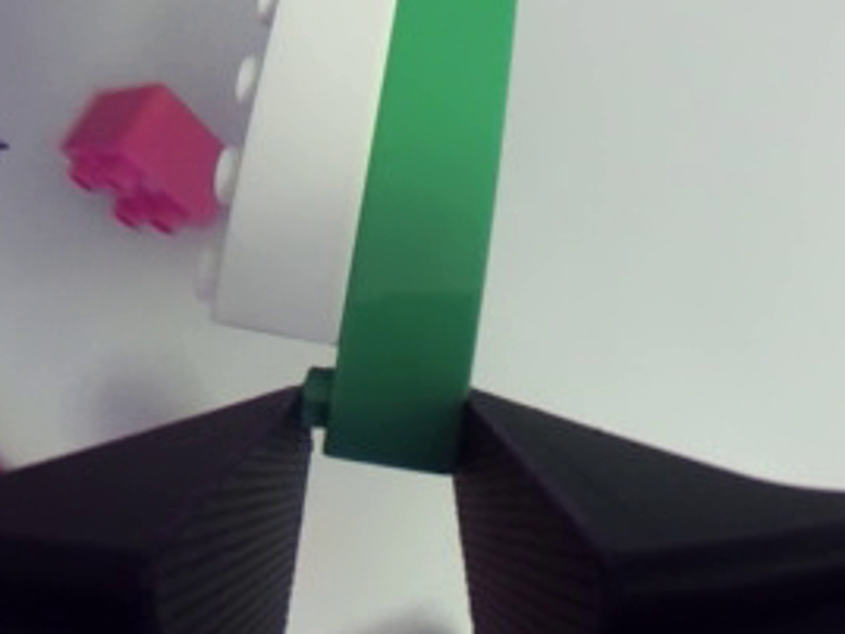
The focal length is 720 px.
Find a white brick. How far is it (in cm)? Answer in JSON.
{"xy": [309, 130], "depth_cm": 12.1}
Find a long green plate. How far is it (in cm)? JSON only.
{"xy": [435, 158], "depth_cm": 11.9}
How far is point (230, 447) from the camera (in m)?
0.078
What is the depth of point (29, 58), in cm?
19.9
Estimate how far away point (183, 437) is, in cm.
8.1
